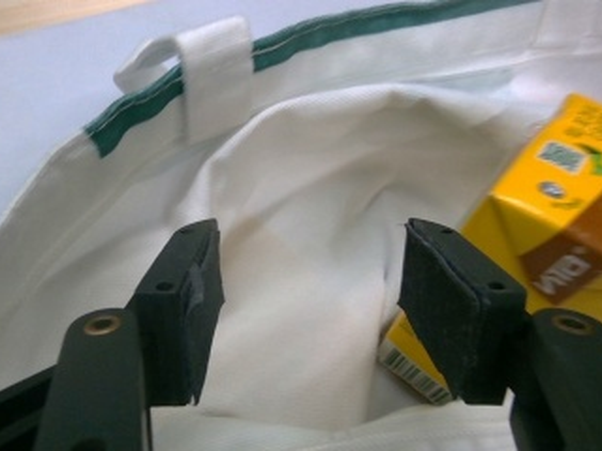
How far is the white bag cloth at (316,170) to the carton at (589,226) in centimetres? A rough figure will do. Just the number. 11
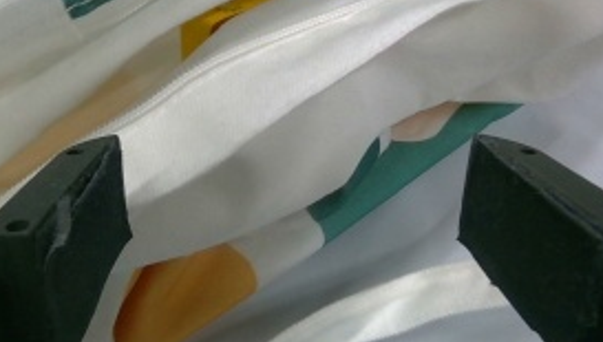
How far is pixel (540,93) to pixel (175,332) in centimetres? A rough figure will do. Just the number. 20
